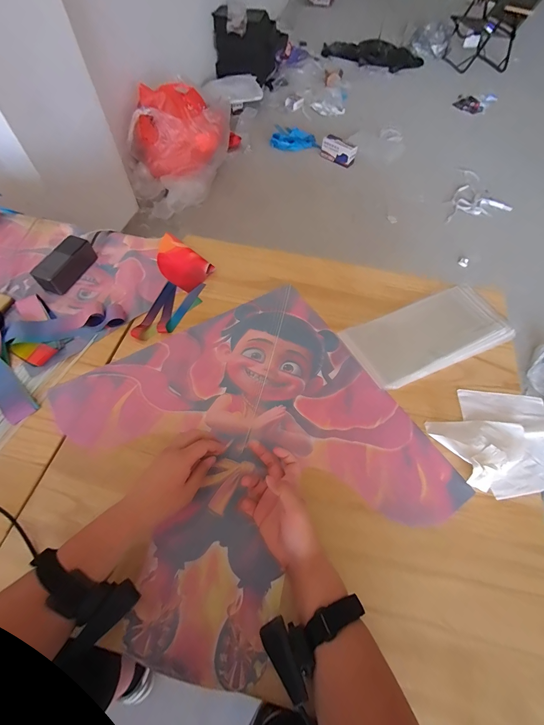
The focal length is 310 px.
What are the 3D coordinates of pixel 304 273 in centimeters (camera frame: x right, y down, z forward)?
(7.6, -21.0, 72.2)

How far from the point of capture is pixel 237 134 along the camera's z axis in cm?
189.5

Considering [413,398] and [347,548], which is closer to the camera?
[347,548]

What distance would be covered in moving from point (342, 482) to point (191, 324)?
1.358 feet

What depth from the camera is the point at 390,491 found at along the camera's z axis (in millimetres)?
472

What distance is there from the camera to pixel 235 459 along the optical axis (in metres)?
0.498

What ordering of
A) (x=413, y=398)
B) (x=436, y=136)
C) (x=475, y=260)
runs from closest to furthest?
1. (x=413, y=398)
2. (x=475, y=260)
3. (x=436, y=136)

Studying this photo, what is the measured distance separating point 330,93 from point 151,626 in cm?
295.9

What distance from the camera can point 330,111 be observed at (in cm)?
211.8

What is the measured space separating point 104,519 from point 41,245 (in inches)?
26.58

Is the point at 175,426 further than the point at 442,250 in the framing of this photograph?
No

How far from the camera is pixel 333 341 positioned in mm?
622

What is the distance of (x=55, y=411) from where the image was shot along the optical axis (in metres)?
0.526

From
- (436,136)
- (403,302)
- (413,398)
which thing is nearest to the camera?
(413,398)

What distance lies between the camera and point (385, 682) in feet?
1.021

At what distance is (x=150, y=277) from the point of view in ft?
2.238

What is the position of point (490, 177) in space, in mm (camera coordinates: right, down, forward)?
(1231, -1039, 1717)

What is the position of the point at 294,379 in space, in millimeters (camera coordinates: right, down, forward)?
(43, 32, 578)

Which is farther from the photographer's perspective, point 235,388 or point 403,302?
point 403,302

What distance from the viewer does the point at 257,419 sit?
53.3 centimetres

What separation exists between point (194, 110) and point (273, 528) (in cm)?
194.9

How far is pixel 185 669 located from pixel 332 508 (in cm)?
26.4

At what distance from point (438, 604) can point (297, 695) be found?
0.214 m
